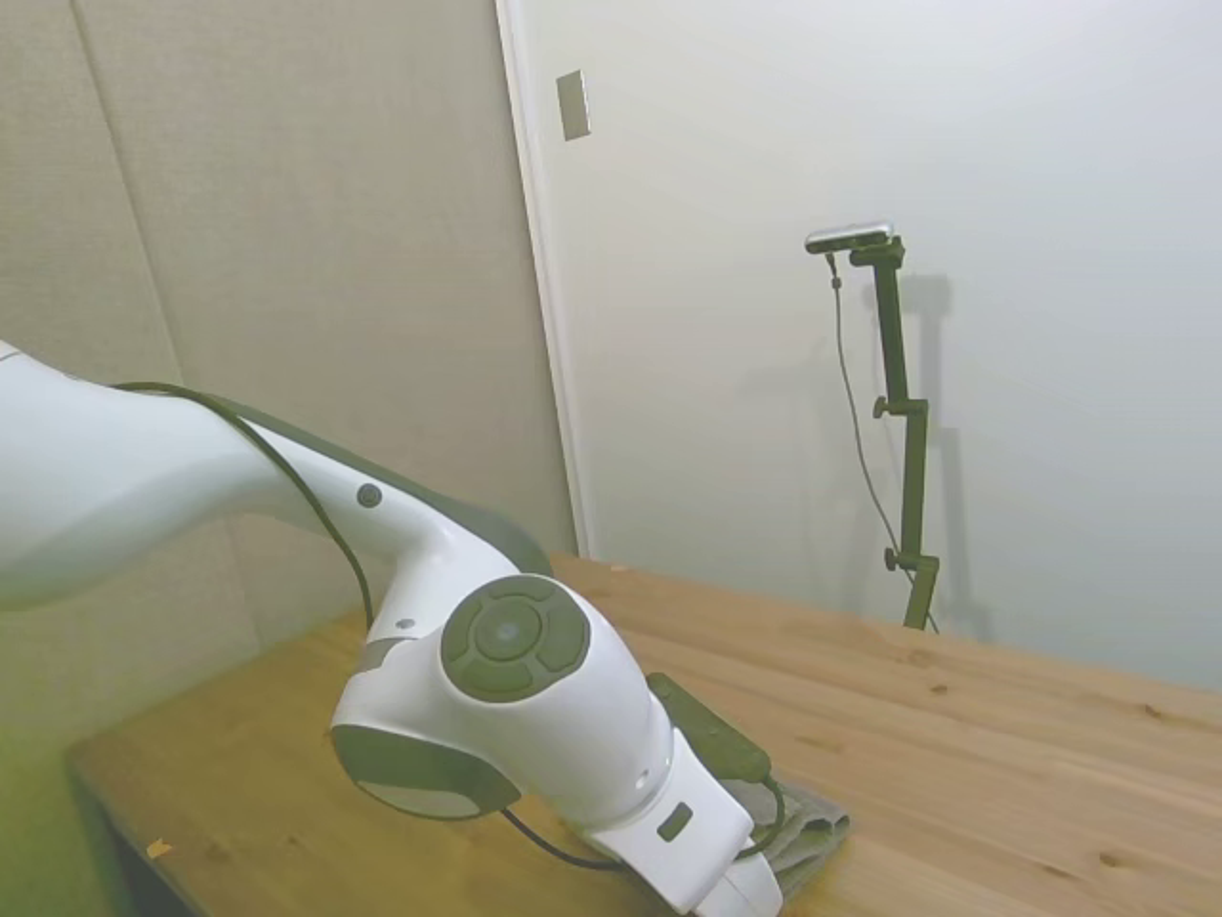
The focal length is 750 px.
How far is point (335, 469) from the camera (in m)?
0.423
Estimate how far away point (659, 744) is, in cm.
41.4
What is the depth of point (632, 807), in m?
0.407
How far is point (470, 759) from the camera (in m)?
0.370
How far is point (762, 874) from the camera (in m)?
0.423
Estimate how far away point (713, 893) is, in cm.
41.1
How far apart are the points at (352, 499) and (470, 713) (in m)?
0.151
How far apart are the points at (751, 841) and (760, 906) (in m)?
0.041
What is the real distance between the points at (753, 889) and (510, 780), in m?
0.156
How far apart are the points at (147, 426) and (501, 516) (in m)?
0.200
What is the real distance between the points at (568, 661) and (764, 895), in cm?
20.9
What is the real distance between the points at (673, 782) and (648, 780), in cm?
2.3
